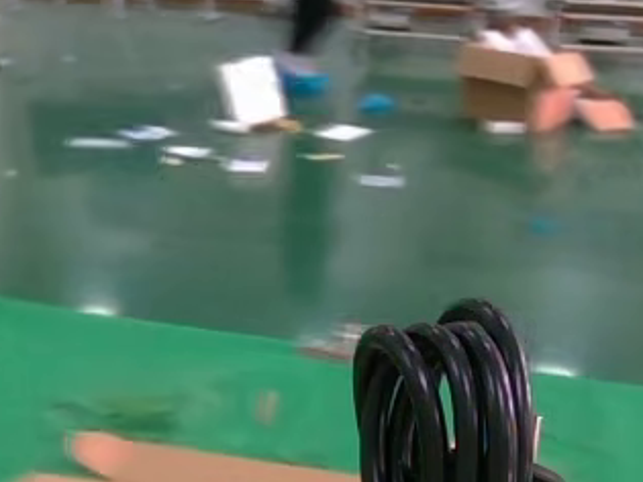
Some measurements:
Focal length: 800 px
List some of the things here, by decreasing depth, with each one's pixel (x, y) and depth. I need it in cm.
white paper sheet: [339, 133], 435.8 cm
open cardboard box: [497, 84], 433.7 cm

